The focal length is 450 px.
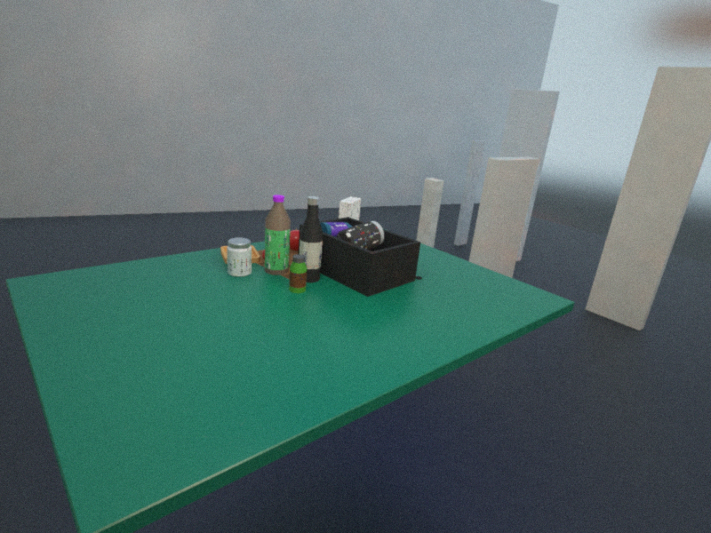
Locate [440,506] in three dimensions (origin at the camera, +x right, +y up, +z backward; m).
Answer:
(0.272, -0.770, -1.426)

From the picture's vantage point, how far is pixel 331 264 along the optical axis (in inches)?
49.15

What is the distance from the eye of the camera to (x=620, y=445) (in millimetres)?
1772

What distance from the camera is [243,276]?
1.22m

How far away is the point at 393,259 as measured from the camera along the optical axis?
3.926 feet

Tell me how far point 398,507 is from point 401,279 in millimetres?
745

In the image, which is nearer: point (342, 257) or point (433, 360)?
point (433, 360)

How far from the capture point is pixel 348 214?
1.47 meters

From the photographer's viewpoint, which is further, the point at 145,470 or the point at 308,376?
the point at 308,376

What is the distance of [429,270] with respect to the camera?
139.8 cm

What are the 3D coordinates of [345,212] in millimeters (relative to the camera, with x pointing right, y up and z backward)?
(-34, 178, -1474)

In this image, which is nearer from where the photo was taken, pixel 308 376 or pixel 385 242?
pixel 308 376

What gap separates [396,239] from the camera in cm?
130.7

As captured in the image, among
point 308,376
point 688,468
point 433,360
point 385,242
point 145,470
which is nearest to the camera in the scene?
point 145,470

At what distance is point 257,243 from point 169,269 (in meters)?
0.34

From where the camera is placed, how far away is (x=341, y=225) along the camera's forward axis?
1.33 m

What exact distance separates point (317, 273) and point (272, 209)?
0.21 meters

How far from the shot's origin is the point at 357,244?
122.8 cm

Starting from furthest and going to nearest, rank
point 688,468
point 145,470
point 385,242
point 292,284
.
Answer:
point 688,468, point 385,242, point 292,284, point 145,470

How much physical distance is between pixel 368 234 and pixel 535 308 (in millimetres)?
495

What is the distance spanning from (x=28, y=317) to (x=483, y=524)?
1357 millimetres

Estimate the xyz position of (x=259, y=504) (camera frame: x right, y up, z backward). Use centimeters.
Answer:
(-29.6, -73.6, -137.8)

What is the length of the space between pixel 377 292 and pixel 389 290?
0.05m
